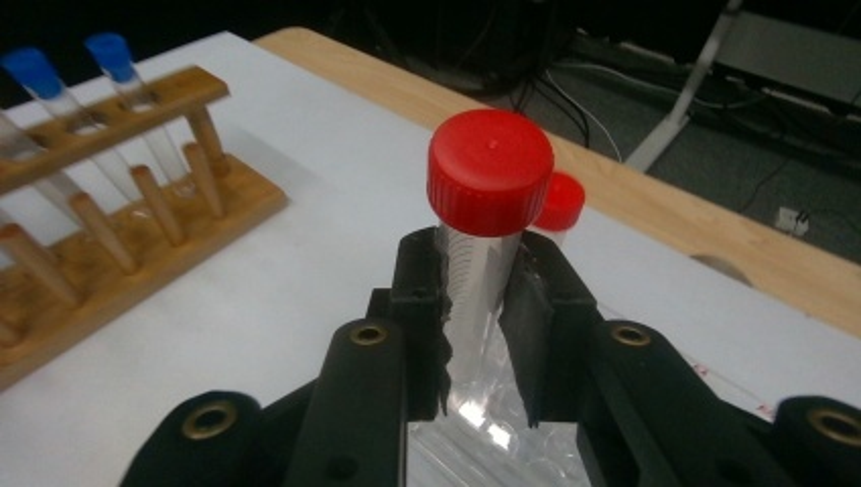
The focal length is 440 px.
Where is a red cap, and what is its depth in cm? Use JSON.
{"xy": [492, 153], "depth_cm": 6.0}
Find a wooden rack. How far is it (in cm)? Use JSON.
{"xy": [74, 283], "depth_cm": 24.9}
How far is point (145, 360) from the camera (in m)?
0.237
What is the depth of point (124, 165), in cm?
26.1
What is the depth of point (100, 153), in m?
0.234
